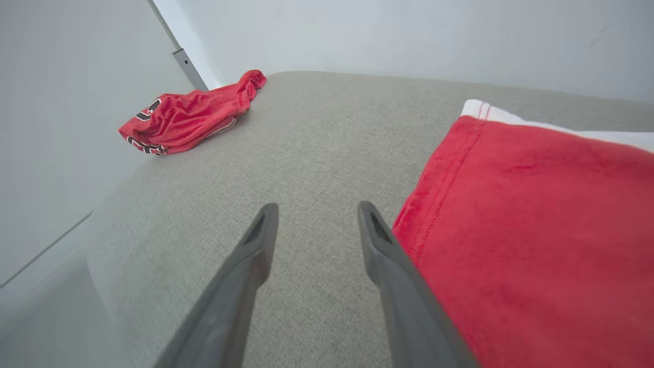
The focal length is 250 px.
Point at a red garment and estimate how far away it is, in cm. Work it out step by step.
Location: (182, 118)
Endpoints: (123, 136), (249, 102)
Span in the image = sqrt((249 - 123)**2 + (136 - 102)**2) = 131 px
Real span ~ 20.3 cm
Depth = focal length * real span / span in the image = 250 * 20.3 / 131 = 38.7 cm
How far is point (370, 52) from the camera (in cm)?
54.6
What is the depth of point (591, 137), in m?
0.131
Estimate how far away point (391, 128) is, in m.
0.276
